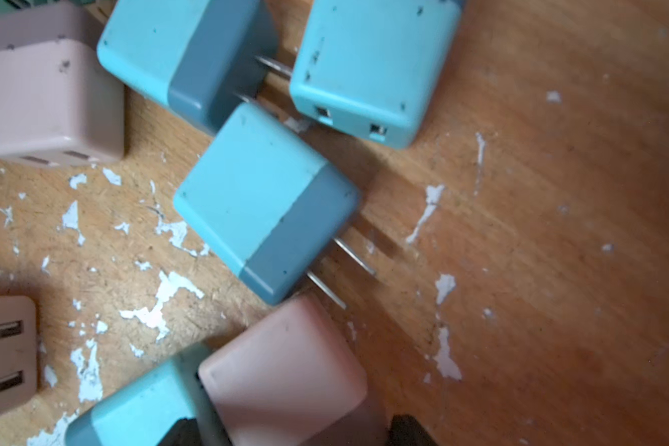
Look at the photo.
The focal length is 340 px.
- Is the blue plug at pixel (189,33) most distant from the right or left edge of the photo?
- Right.
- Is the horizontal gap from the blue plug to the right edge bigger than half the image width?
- Yes.
